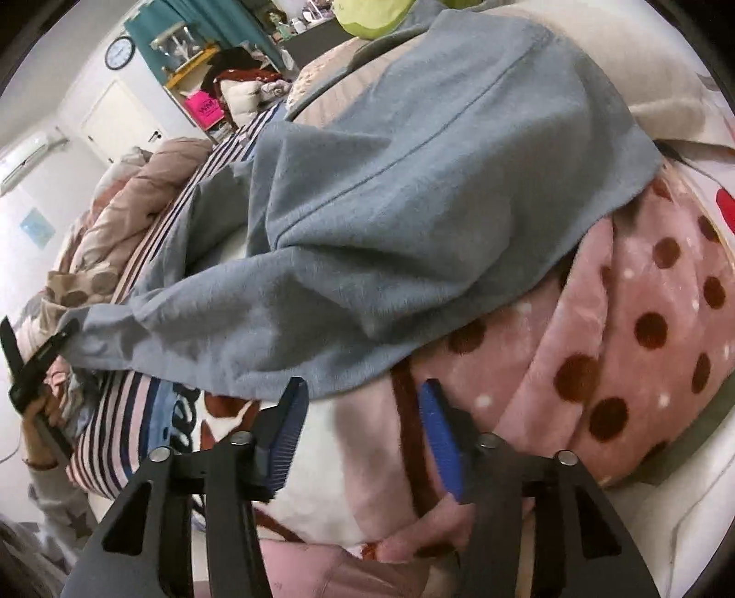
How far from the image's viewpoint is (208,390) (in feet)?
0.62

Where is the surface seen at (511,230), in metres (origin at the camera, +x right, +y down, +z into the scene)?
(0.065, -0.036, 0.106)

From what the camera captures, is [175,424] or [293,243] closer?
[293,243]

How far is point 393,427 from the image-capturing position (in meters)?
0.12

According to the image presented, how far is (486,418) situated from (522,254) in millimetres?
74

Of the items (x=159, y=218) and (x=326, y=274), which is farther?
(x=159, y=218)

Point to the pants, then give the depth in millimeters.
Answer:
(391, 221), 98 millimeters

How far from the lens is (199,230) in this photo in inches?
11.42

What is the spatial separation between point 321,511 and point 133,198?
1075 mm

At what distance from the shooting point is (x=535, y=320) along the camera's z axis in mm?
109

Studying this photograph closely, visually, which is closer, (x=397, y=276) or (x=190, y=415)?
(x=397, y=276)

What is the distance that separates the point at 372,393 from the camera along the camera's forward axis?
5.10 inches

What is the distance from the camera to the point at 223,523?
4.4 centimetres

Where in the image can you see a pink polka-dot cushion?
[620,331]

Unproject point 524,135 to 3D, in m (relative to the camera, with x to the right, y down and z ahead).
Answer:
(0.069, -0.075, 0.087)

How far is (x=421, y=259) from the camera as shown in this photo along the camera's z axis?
103 millimetres

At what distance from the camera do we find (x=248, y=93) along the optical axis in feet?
4.40

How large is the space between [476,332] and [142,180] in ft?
3.69

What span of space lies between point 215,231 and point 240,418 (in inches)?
9.70
